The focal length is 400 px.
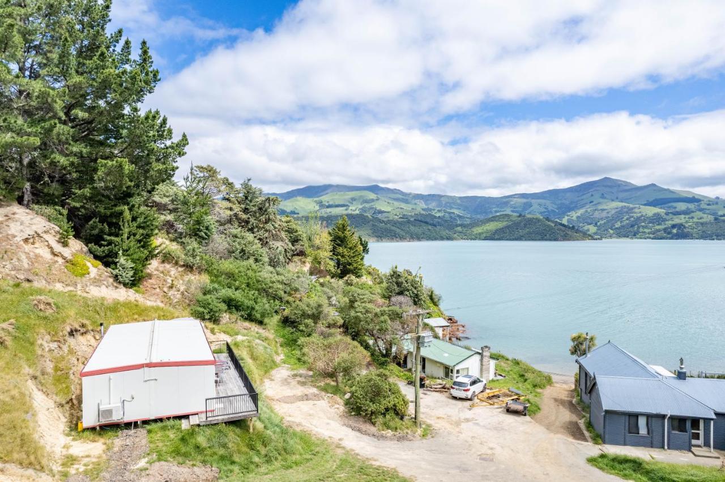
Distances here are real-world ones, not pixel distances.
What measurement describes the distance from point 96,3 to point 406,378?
32.9m

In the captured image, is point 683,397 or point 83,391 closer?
point 83,391

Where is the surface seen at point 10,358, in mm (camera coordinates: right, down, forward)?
(-11519, 3864, 12930)

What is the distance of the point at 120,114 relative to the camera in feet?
78.3

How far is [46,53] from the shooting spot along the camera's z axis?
22.7m

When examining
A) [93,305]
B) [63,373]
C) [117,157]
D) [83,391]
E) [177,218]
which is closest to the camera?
[83,391]

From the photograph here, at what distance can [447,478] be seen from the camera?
14.5 meters

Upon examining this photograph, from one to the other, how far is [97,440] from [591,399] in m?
25.3

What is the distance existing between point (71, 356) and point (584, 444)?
24.4m

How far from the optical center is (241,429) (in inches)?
531

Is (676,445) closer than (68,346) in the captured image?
No

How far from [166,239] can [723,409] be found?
37.3 metres

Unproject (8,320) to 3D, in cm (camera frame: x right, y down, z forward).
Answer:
(-1313, 295, 1467)

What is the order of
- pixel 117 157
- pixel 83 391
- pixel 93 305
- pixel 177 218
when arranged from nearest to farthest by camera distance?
pixel 83 391 < pixel 93 305 < pixel 117 157 < pixel 177 218

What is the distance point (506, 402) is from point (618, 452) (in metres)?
7.74

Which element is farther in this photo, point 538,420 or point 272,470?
point 538,420

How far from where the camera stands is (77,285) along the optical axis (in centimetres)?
2005

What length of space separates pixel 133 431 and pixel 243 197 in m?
37.2

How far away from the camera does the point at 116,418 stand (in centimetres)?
1246

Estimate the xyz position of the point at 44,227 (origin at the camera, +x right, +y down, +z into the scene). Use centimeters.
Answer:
(-1699, -74, 2111)

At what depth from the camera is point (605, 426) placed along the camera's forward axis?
2095 cm

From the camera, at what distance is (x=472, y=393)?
27609mm

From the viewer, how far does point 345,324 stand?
112 feet
